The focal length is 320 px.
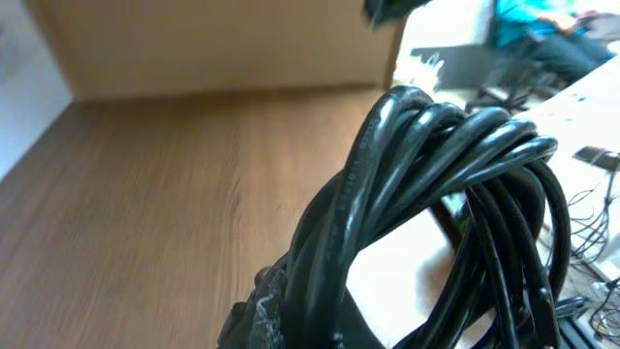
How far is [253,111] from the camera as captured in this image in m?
0.757

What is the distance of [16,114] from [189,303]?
549 millimetres

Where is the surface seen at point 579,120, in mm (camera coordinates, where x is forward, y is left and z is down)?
(340, -294, -60)

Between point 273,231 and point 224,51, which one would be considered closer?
point 273,231

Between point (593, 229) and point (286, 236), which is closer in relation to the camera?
point (286, 236)

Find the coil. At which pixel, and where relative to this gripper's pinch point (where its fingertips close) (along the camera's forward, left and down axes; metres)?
(425,194), offset (-0.005, -0.034, -0.028)

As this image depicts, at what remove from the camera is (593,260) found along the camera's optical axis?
1.411 metres

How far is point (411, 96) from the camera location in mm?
93

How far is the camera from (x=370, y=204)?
8.2 centimetres

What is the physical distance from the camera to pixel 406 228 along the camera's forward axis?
0.484 metres

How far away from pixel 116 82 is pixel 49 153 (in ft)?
0.845

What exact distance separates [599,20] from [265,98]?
8.149 ft

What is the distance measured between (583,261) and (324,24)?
1594 mm

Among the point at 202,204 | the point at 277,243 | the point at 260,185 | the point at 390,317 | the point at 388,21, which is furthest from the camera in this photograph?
the point at 260,185

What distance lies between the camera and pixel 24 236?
46.1cm

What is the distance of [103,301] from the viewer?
1.260 feet

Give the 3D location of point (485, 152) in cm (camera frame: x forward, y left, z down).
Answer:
(9.3, -5.2, -0.7)

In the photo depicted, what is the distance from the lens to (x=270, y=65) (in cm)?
81.7
